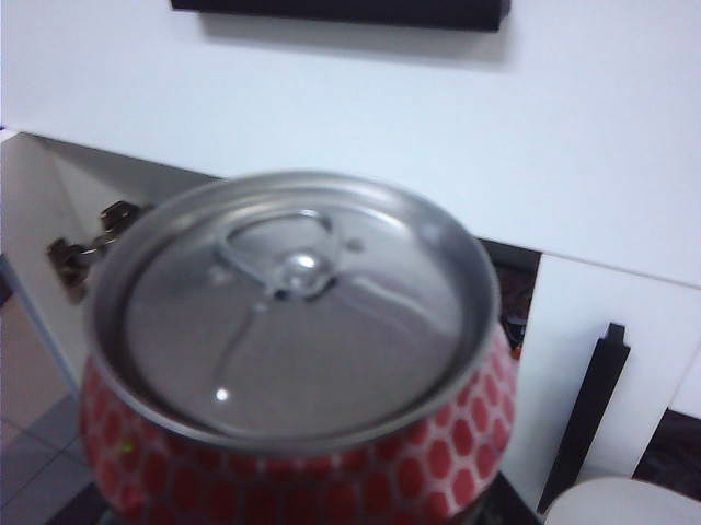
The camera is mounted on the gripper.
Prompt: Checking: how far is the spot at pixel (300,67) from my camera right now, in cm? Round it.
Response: ~22cm

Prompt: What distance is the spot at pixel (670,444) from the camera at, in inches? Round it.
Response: ~10in

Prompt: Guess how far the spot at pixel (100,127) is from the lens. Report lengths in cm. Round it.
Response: ~30cm

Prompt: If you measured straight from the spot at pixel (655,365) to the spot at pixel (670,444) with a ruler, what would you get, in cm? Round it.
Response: ~6cm

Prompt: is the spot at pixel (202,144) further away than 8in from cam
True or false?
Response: True

